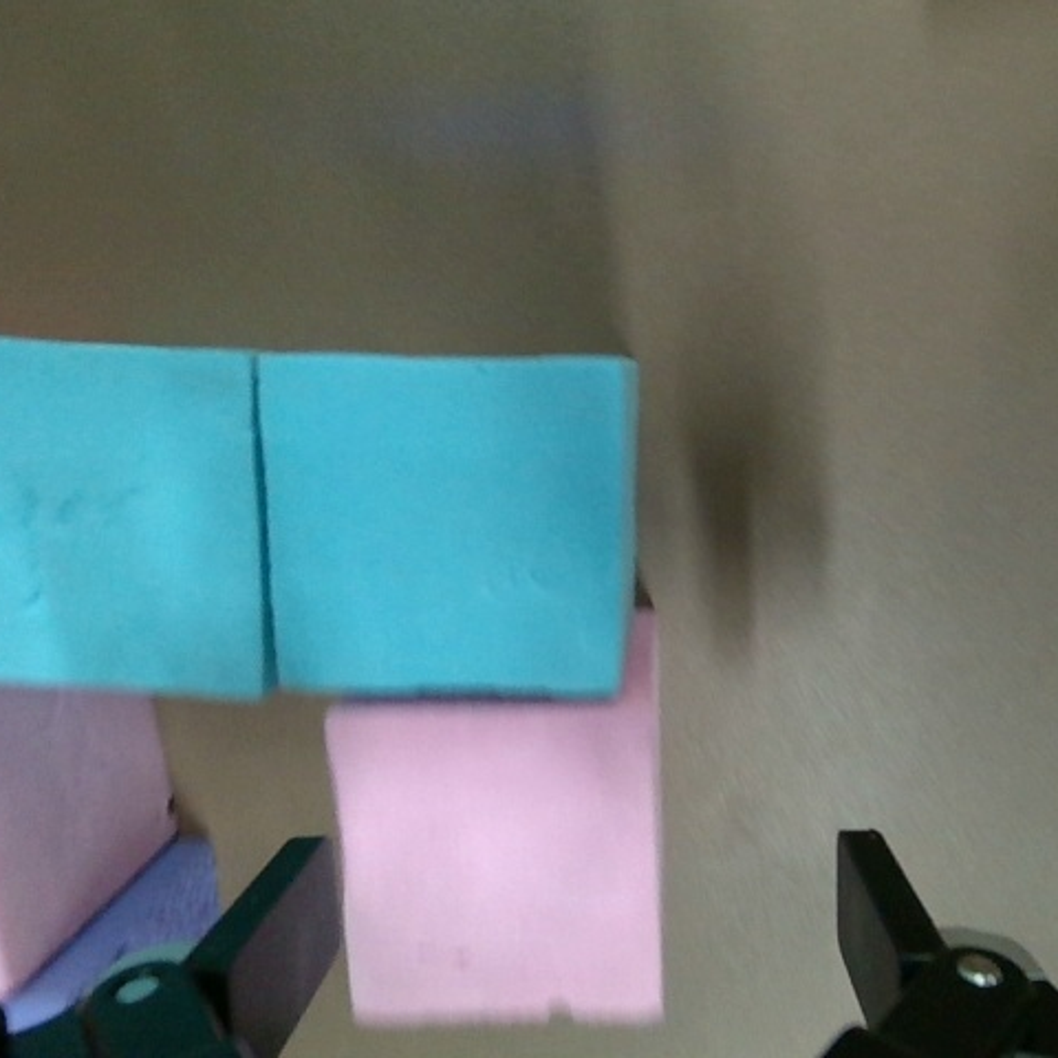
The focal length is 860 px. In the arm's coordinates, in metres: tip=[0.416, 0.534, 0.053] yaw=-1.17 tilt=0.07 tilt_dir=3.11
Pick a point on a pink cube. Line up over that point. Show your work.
Pink cube: at (499, 849)
Where the gripper would land: (587, 843)
Offset right in the image ≈ -0.016 m
Offset up in the image ≈ 0.003 m
Image right, in the arm's axes = (cos(yaw), sin(yaw)) = (cos(-1.17), sin(-1.17)) = (0.390, -0.921)
Image up, in the arm's axes = (-sin(yaw), cos(yaw)) = (0.921, 0.390)
Move = offset right × image right + offset up × image up = -0.016 × (0.390, -0.921) + 0.003 × (0.921, 0.390) = (-0.003, 0.016) m
Goal = tip + move = (0.416, 0.534) + (-0.003, 0.016) = (0.413, 0.550) m
Length of the move = √((-0.003)² + 0.016²) = 0.016 m
Lined up to begin with (within 0.02 m)? 0.016 < 0.02, so yes
